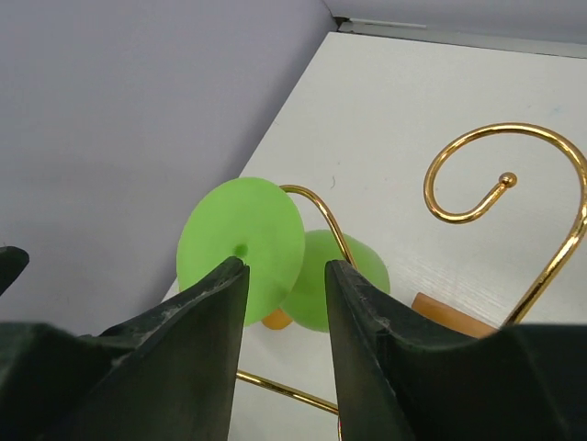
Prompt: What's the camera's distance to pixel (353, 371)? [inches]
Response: 3.8 inches

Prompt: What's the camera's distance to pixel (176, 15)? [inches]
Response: 21.2 inches

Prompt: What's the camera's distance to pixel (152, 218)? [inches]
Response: 26.1 inches

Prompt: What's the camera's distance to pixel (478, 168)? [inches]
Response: 18.8 inches

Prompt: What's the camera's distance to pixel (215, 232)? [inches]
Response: 7.5 inches

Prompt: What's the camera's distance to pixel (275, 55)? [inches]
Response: 27.2 inches

